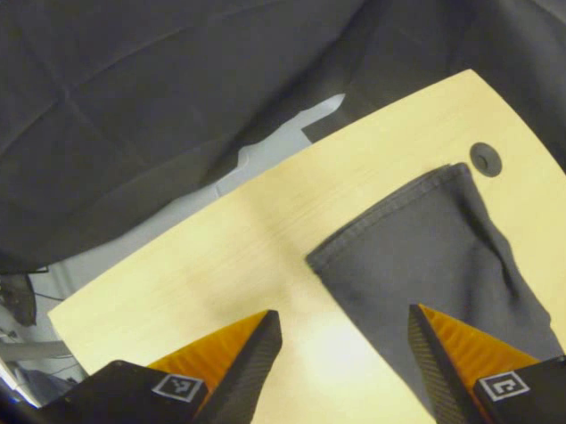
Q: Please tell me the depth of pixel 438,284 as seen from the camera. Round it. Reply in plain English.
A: Its depth is about 27 cm.
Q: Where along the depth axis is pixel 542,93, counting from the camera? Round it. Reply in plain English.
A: Maybe 37 cm.
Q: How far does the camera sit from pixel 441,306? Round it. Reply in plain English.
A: About 27 cm.
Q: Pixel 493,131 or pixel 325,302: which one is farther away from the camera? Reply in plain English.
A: Pixel 493,131 is farther.
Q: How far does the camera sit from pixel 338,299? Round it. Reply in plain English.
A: Pixel 338,299 sits about 28 cm away.
